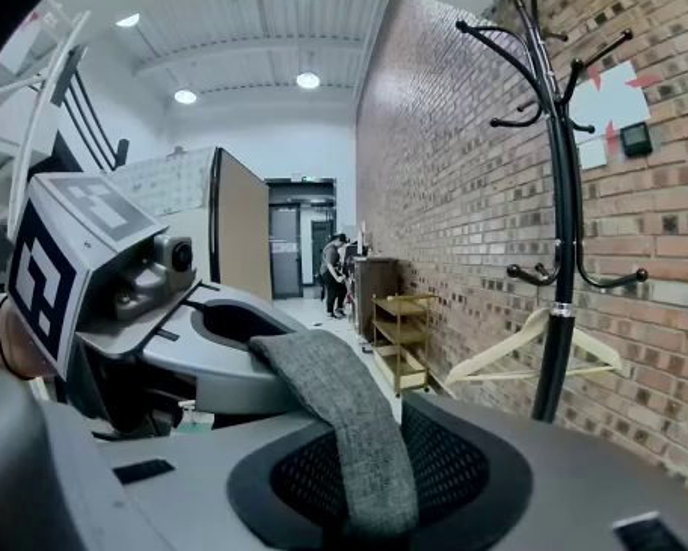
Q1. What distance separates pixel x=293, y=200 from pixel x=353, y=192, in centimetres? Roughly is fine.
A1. About 139 cm.

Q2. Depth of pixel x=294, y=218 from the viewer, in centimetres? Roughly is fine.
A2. About 529 cm.

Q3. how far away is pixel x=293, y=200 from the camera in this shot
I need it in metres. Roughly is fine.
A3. About 5.22 m.

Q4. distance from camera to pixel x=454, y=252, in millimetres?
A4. About 1277 mm.

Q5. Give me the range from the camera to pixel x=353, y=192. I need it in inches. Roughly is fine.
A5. About 198 in.

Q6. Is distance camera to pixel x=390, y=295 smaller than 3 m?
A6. Yes.

